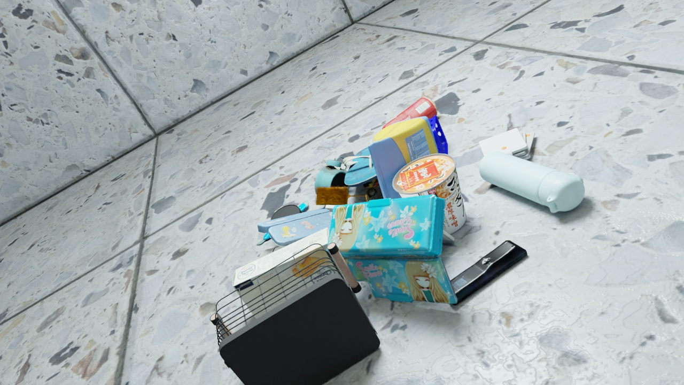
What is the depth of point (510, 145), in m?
1.026
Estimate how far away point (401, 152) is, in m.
0.962
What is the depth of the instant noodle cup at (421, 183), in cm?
93.4
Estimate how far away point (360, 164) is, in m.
1.164
